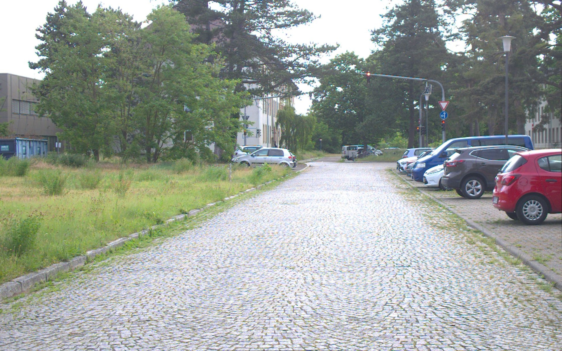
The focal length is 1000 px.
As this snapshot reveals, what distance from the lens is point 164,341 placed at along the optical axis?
311 inches

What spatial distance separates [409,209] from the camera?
77.4ft

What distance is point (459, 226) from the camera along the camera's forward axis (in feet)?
64.8

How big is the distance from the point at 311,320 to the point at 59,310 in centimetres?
266

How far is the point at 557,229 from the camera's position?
18.1 m

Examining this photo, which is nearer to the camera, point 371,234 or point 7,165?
point 371,234

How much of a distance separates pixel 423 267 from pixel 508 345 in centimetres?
466

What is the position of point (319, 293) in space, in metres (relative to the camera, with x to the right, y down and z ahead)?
(0.41, 1.24, 10.30)

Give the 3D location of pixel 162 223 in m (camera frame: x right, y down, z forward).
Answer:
(-2.27, 1.00, 19.58)

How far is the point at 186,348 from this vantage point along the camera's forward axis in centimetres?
771

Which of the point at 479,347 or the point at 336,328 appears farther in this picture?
the point at 336,328

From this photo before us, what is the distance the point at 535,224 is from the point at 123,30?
44546mm

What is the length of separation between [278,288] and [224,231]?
7696mm

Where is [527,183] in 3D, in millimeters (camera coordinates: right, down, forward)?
(4864, 220, 19615)

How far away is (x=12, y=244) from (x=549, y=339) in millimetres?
7403

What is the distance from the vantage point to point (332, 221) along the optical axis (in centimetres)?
1970

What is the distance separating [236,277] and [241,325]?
3100mm

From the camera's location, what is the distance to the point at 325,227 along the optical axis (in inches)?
714

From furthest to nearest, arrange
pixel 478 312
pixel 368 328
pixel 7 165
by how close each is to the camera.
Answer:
pixel 7 165, pixel 478 312, pixel 368 328

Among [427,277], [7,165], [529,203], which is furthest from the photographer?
[7,165]

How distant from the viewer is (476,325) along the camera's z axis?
8.62 m

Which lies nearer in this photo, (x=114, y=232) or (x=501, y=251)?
(x=501, y=251)

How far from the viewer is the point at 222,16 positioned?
78492 mm
